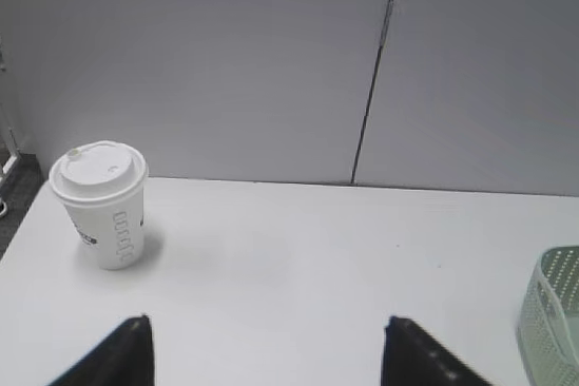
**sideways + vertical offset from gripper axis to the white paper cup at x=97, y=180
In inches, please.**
left by 5.9 in and down by 2.3 in

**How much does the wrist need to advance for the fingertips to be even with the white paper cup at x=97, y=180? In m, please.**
0.352 m

